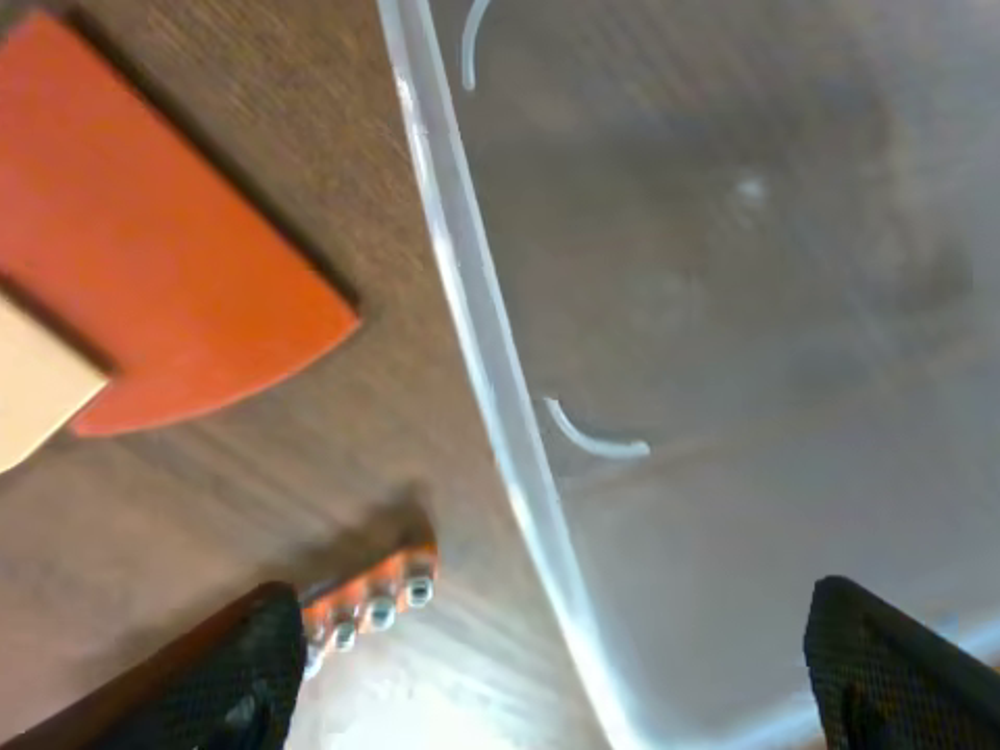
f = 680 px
Prompt: Taking the container located at (830, 226) as reference, does the orange scraper located at (115, 294) lie to the right or left of it in the picture?
Response: left

Prompt: Can you tell me whether the gripper should move up or down in the image to get closer to the container located at (830, 226)?
Response: up

Prompt: Quick check: if the gripper pushes 20 cm straight ahead, do the fingertips stop short of the container located at (830, 226)? Return a boolean.
Response: false

